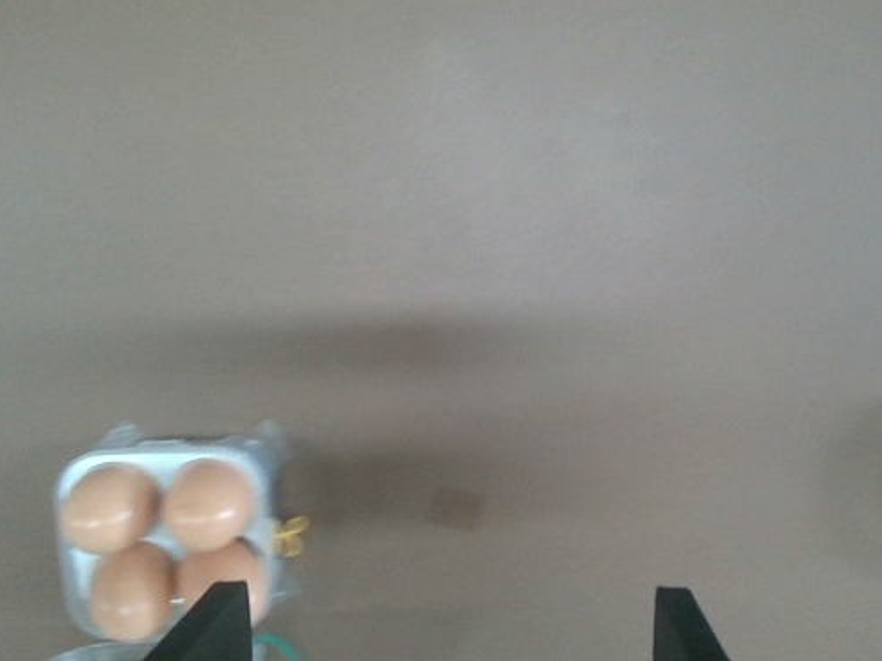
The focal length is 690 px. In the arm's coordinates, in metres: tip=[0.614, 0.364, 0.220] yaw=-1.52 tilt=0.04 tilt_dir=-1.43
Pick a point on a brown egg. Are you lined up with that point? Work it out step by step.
Brown egg: pixel (111, 507)
Spot straight below the gripper: (463, 413)
Offset right in the image ≈ -0.166 m
Offset up in the image ≈ -0.029 m
Image right, in the arm's axes = (cos(yaw), sin(yaw)) = (cos(-1.52), sin(-1.52)) = (0.051, -0.999)
Image up, in the arm's axes = (-sin(yaw), cos(yaw)) = (0.999, 0.051)
Move = offset right * image right + offset up * image up = -0.166 * (0.051, -0.999) + (-0.029) * (0.999, 0.051) = (-0.037, 0.164) m
Goal = tip + move = (0.614, 0.364) + (-0.037, 0.164) = (0.577, 0.528) m
Distance to move = sqrt((-0.037)^2 + 0.164^2) = 0.168 m
Lined up (within 0.02 m)? 0.168 >= 0.02, so no
